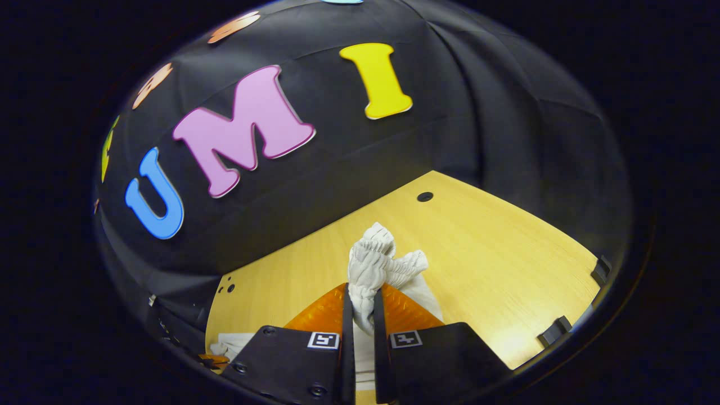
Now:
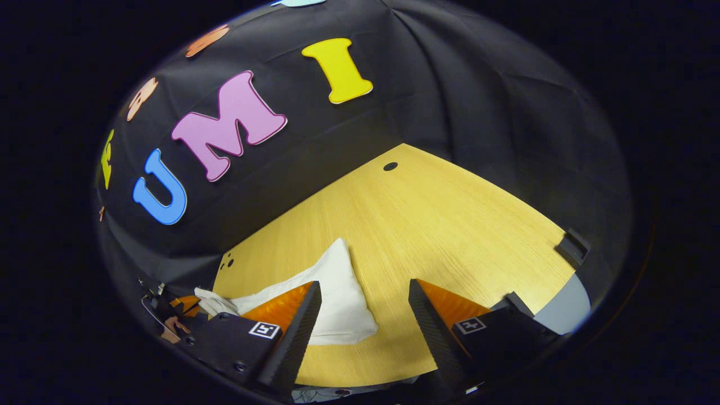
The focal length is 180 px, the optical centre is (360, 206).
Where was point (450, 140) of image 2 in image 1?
[481, 170]
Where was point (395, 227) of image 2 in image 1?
[443, 270]
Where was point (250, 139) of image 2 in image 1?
[267, 151]
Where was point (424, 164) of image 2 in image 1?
[463, 195]
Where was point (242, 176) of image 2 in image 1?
[252, 195]
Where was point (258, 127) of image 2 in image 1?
[279, 137]
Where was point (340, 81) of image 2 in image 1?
[379, 93]
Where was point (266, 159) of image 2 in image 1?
[283, 177]
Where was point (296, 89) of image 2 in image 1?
[330, 96]
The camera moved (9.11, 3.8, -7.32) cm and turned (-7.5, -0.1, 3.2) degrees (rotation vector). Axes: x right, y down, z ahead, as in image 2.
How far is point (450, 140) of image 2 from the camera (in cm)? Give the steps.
Match in image 1: (481, 170)
Lens distortion: too large to triangulate
Depth by eye ≈ 63.3 cm
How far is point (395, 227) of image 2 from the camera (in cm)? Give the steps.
Match in image 1: (443, 270)
Lens distortion: too large to triangulate
Depth by eye ≈ 39.6 cm
